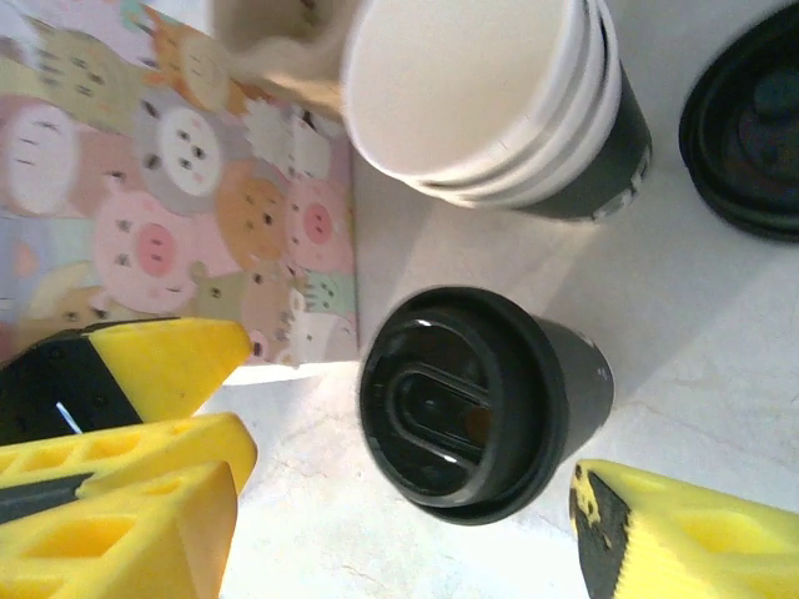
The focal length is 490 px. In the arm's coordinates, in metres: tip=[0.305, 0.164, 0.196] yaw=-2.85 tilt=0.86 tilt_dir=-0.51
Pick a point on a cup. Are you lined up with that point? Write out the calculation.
Cup: at (483, 392)
Spot straight below the gripper: (564, 432)
Gap right in the image ≈ -0.021 m
Gap up in the image ≈ 0.013 m
Image right, in the arm's axes = (cos(yaw), sin(yaw)) = (cos(-2.85), sin(-2.85)) = (-0.958, -0.287)
Image up, in the arm's axes = (-sin(yaw), cos(yaw)) = (0.287, -0.958)
Move = gap right × image right + gap up × image up = -0.021 × (-0.958, -0.287) + 0.013 × (0.287, -0.958) = (0.024, -0.006) m
Target = tip + move = (0.305, 0.164) + (0.024, -0.006) = (0.329, 0.158) m
Length of the move = √(0.024² + (-0.006)²) = 0.025 m
Lined up (within 0.02 m)? 0.025 ≥ 0.02, so no
